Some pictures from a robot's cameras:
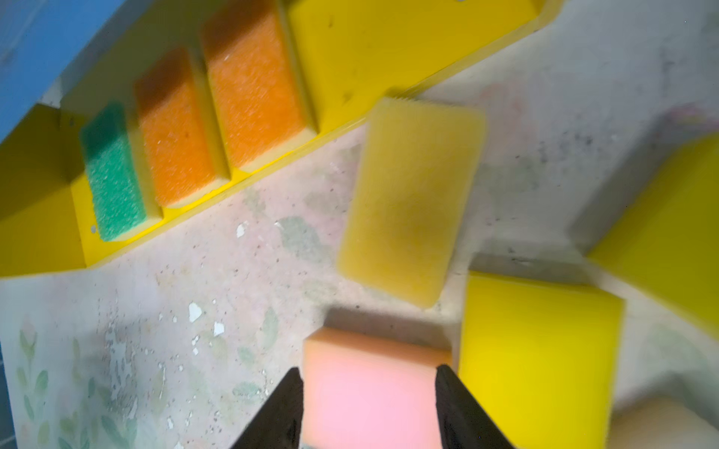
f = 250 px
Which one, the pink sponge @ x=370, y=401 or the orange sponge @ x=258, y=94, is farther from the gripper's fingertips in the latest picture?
the orange sponge

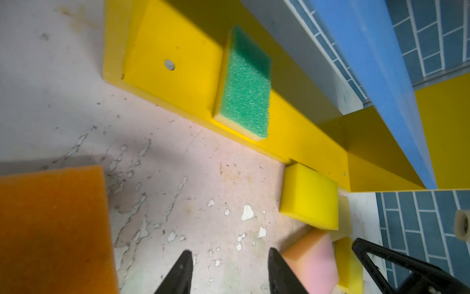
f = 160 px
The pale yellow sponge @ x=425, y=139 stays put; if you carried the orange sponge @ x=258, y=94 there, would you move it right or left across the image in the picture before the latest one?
right

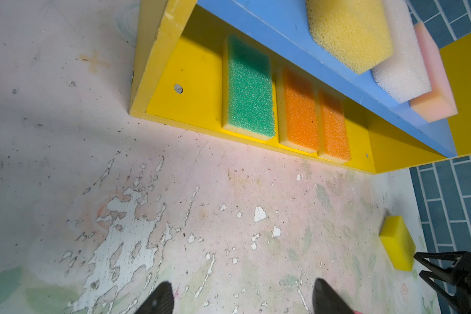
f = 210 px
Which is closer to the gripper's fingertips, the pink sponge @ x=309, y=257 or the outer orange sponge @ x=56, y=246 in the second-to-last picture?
the outer orange sponge

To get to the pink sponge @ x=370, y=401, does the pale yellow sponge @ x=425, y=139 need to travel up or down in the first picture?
down

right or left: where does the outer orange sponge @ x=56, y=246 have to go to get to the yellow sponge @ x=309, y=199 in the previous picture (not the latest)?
right

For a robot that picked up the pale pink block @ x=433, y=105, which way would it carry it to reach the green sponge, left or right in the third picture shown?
left

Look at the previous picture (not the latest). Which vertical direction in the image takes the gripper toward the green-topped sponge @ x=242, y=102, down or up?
up

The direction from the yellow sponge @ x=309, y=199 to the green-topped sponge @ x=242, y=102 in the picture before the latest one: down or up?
up

